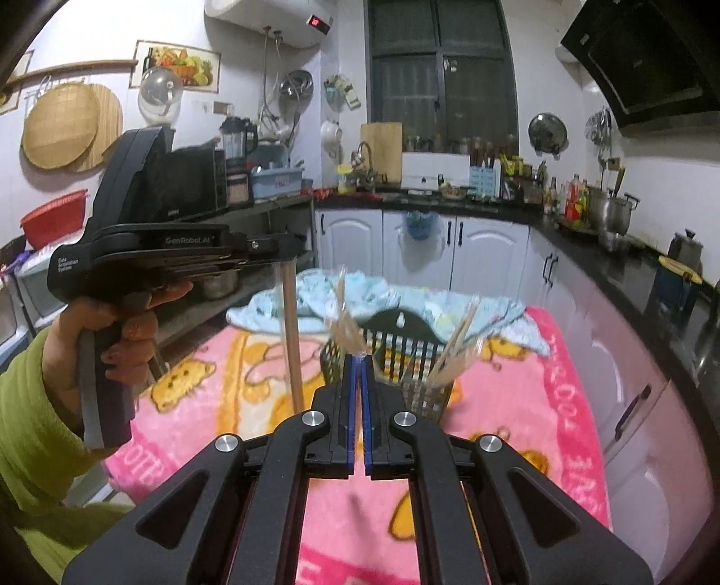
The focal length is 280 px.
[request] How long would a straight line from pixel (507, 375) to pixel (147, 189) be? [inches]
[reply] Roughly 22.2 inches in a straight line.
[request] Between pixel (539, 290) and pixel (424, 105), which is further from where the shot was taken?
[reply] Pixel (424, 105) is further.
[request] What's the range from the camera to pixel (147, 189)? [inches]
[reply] Around 5.2 inches.
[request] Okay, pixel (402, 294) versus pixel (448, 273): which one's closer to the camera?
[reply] It's pixel (402, 294).
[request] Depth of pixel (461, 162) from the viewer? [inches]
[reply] 66.2 inches, roughly.
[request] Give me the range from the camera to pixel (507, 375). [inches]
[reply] Looks like 17.5 inches.
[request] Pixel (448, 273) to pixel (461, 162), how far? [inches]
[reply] That's roughly 33.8 inches.
